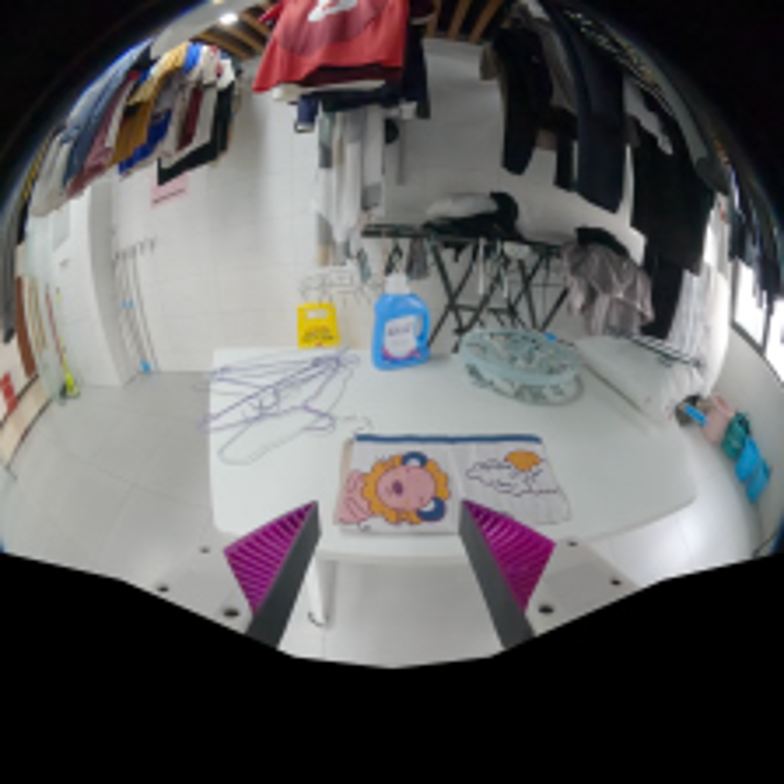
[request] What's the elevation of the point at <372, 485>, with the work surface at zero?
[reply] 0.0 centimetres
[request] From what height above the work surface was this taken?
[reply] 35.3 centimetres
